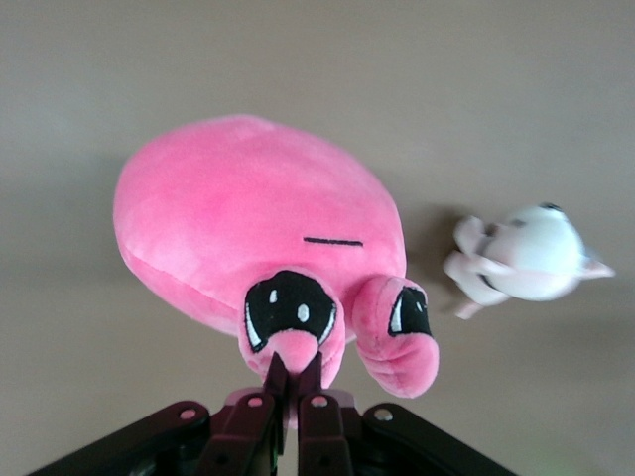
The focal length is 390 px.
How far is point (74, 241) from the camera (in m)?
0.47
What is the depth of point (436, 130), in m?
0.52
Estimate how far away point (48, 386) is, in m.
0.50
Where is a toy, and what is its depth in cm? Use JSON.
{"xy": [534, 258], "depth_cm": 41.1}
